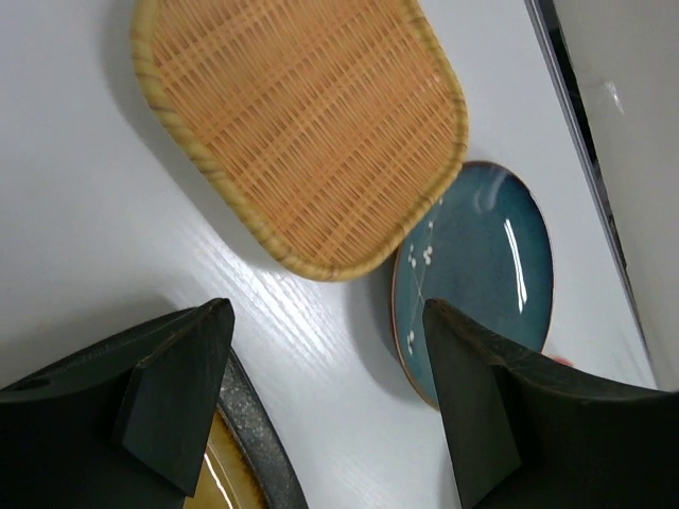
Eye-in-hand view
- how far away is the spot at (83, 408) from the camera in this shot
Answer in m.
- 0.064 m.
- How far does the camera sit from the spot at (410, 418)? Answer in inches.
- 13.7 in.
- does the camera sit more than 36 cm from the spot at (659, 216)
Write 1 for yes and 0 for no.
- 1
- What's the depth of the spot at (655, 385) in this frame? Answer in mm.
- 682 mm.
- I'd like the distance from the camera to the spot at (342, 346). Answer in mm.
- 302 mm.
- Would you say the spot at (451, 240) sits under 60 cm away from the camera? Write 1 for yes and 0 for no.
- 1
